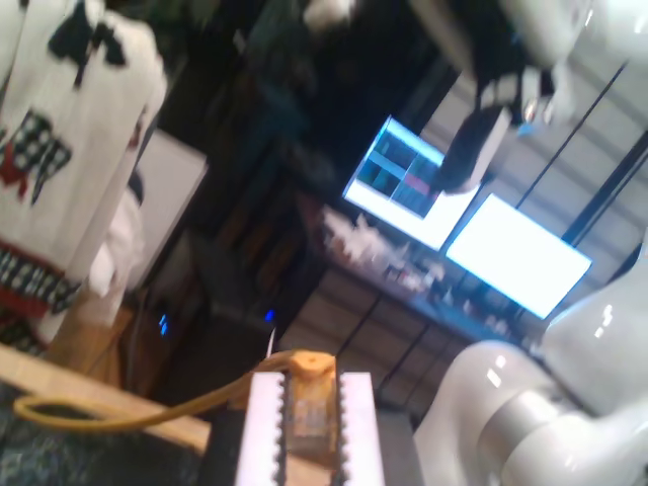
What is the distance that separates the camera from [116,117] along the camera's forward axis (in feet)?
3.42

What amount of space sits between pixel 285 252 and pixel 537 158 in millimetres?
1017

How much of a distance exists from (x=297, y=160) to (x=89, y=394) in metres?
1.78

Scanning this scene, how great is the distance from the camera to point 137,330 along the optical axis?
2.13 metres

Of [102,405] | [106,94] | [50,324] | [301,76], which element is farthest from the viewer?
[301,76]

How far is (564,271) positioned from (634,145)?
57.0 centimetres

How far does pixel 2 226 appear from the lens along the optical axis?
1.06 meters

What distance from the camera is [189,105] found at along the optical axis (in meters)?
2.27

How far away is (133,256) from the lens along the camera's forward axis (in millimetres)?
1449

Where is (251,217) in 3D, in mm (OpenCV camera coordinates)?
(-289, -120, 2421)

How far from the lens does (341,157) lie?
2.38 m

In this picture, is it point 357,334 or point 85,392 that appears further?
point 357,334

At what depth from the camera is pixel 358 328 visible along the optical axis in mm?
2823

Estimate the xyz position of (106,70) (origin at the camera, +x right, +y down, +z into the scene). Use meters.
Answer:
(-0.354, -0.287, 1.009)

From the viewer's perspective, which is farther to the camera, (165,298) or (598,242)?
(598,242)

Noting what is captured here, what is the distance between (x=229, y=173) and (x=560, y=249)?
127.0 cm

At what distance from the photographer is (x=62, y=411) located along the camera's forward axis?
549 millimetres
